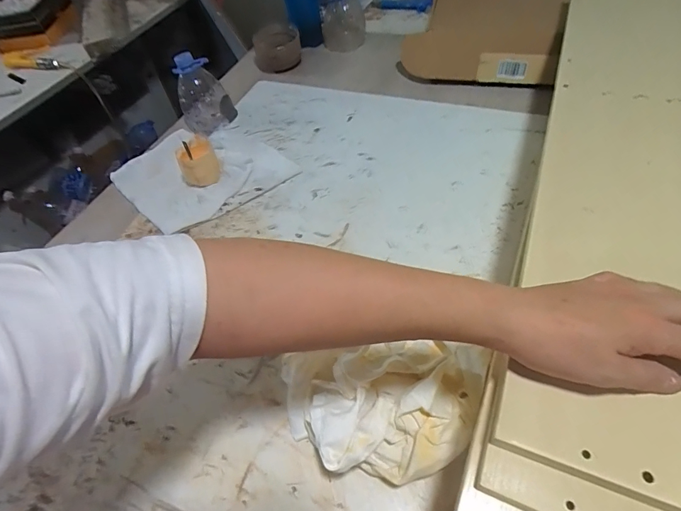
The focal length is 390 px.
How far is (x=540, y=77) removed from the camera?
73.1 cm

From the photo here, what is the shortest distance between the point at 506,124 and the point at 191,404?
2.144 feet

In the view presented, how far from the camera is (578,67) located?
49.7 centimetres

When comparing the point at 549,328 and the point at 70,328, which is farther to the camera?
the point at 549,328

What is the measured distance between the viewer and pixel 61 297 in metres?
0.175

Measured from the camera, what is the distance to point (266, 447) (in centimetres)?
40.1

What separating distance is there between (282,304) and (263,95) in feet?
2.263

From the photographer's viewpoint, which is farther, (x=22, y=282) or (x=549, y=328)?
(x=549, y=328)

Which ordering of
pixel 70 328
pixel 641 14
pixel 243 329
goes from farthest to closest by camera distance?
pixel 641 14 > pixel 243 329 > pixel 70 328

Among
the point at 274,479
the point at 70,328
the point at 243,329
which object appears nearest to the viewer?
the point at 70,328

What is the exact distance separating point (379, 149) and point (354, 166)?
2.09 inches

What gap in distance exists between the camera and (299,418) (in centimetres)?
40.3

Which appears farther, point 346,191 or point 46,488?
point 346,191

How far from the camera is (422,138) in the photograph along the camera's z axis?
26.53 inches

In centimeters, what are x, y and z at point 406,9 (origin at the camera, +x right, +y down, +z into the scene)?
(17.3, -63.9, 101.9)

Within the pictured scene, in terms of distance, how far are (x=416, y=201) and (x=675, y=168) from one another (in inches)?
11.72

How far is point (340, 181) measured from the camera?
64.4 cm

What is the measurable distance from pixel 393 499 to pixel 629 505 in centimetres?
19.5

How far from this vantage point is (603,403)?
0.252 m

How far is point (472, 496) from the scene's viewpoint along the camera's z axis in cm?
25.2

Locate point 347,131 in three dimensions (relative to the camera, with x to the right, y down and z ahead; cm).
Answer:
(1.2, -22.7, 72.0)

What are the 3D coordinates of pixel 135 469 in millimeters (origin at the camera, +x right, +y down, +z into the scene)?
(-212, 221, 404)

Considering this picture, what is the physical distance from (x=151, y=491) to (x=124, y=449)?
0.059 m
